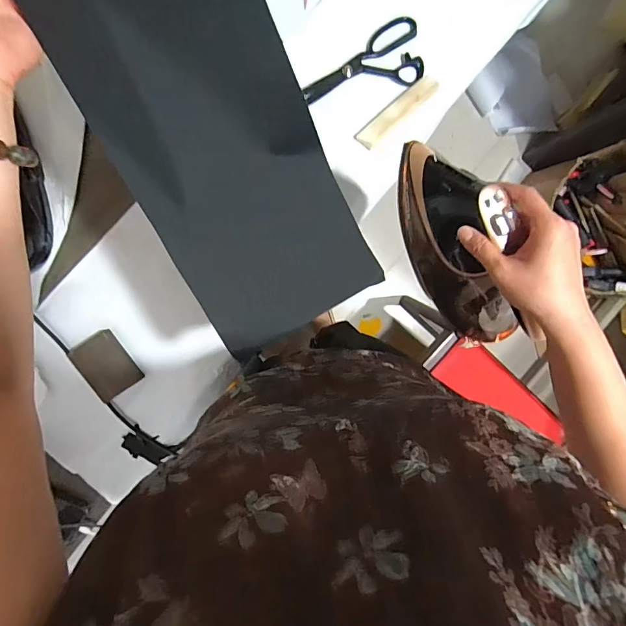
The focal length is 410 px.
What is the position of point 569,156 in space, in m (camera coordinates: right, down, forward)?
(0.802, -0.489, 1.282)

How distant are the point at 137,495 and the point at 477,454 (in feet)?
0.65

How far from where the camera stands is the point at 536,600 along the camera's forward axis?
6.69 inches

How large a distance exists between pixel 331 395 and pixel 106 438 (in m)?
0.50

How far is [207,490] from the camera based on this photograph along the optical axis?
0.753 ft

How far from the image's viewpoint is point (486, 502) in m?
0.21

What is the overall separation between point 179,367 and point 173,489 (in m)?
0.47

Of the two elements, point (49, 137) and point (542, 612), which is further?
point (49, 137)

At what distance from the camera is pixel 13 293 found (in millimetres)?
301

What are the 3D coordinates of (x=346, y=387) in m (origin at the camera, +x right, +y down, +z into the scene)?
(0.031, 0.068, 0.375)

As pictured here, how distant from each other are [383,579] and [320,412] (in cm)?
13.4

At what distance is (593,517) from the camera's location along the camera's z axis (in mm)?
200

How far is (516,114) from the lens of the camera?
1.44m

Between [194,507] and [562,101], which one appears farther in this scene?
[562,101]

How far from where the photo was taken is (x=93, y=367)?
2.129 ft

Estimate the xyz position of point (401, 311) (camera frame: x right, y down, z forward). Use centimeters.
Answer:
(31.0, -0.6, 143.5)

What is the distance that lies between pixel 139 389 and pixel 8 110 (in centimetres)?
47.4

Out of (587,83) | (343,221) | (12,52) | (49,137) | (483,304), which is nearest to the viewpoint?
(12,52)

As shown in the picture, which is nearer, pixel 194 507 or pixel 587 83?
pixel 194 507

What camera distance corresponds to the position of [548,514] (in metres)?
0.21

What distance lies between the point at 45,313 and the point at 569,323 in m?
0.71

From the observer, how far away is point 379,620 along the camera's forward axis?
0.16 m

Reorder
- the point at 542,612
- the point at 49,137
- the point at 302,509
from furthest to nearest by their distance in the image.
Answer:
the point at 49,137
the point at 302,509
the point at 542,612
